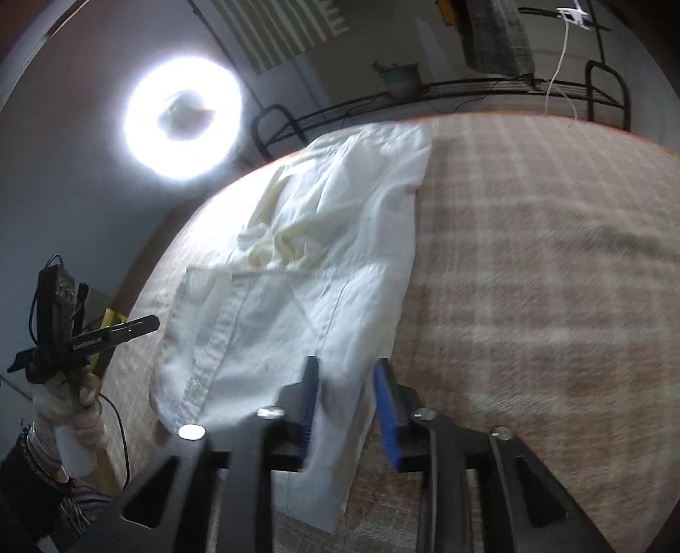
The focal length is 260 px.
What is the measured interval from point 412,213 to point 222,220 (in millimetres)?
361

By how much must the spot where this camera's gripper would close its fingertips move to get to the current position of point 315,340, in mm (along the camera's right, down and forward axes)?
(-18, -10, 26)

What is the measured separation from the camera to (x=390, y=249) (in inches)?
6.91

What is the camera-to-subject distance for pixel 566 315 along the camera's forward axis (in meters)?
0.101

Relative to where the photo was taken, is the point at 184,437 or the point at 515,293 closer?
the point at 184,437

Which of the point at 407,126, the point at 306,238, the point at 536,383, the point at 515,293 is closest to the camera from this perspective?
the point at 536,383

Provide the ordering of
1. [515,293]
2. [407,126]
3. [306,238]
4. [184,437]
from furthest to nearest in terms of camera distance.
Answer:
1. [407,126]
2. [306,238]
3. [515,293]
4. [184,437]

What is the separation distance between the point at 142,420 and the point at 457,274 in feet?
1.198

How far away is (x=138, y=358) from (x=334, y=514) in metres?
0.386

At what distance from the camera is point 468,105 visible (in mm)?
842

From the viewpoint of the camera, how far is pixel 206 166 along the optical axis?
49.3 centimetres

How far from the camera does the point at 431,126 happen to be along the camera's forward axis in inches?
11.68

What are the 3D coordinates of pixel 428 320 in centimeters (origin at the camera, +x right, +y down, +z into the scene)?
(4.8, 1.4, 14.1)

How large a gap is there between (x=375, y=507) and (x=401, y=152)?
0.304m

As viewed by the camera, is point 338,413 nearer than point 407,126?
Yes

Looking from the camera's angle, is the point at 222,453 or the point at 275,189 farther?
the point at 275,189

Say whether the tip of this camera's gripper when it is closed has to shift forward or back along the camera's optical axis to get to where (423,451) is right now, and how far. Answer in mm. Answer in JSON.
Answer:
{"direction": "back", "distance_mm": 62}

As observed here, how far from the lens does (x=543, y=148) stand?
183 mm

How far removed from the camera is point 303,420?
0.254 feet

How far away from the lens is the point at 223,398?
0.159 metres

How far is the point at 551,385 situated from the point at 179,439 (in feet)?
0.497

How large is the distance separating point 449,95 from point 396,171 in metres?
0.730

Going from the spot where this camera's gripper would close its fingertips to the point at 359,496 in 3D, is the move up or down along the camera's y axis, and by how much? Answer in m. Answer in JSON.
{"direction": "down", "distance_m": 0.067}

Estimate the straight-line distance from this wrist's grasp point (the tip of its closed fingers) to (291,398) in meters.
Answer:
0.045

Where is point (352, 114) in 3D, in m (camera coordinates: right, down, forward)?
(0.035, -0.661, 0.791)

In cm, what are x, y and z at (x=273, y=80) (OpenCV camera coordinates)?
(-38.4, -117.3, 103.0)

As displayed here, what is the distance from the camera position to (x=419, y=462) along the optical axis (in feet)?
0.217
